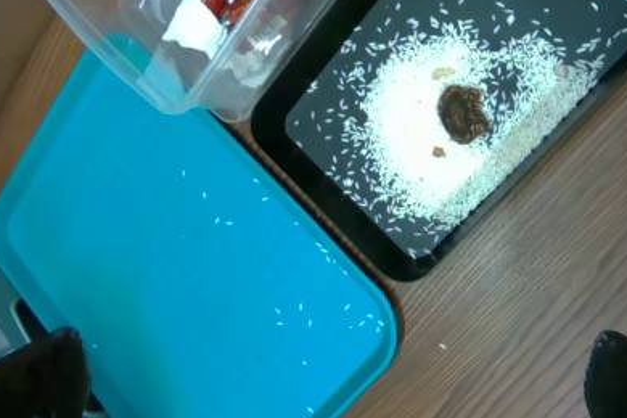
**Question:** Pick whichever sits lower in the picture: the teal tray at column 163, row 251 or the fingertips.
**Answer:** the fingertips

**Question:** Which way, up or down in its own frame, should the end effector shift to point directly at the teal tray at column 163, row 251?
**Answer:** down

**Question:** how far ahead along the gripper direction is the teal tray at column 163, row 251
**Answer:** approx. 351 mm

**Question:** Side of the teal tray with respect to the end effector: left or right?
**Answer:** left

